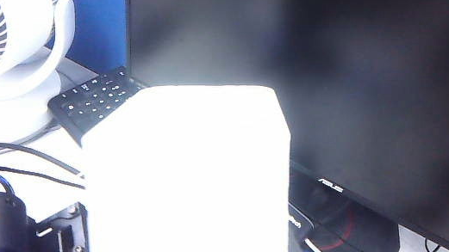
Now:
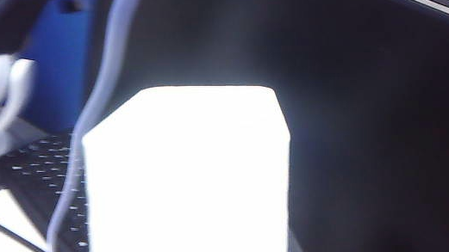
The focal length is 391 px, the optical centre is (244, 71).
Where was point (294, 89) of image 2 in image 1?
[361, 8]
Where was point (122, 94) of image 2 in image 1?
[168, 27]
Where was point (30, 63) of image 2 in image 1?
[69, 1]
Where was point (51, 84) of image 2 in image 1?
[96, 24]
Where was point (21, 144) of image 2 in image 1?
[75, 84]
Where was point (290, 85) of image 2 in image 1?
[357, 4]
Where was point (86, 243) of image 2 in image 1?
hidden
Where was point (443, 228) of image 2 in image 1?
out of view
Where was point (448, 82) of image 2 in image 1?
out of view
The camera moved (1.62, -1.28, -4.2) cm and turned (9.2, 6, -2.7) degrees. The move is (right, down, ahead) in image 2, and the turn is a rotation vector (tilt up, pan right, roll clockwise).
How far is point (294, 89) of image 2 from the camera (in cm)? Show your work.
Same point in image 1: (361, 8)
Lens distortion: small
Corrected for the turn = (361, 8) rotated by (-9.2, -6, 2.7) degrees = (318, 77)
Shift in x = 318 - 294 = 24 px
Pixels from centre = 318 - 244 = 74 px
Depth = (focal length * move right - pixels from centre * move ahead) / shift = (391 * 1.62 - 74 * (-4.2)) / 24 = (633.42 - (-310.8)) / 24 = 944.22 / 24 = 39.3 cm
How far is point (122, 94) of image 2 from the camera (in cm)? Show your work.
Same point in image 1: (168, 27)
Lens distortion: small
Corrected for the turn = (168, 27) rotated by (-9.2, -6, 2.7) degrees = (126, 85)
Shift in y = 85 - 94 = -9 px, too small to triangulate
Depth by eye: about 50.0 cm
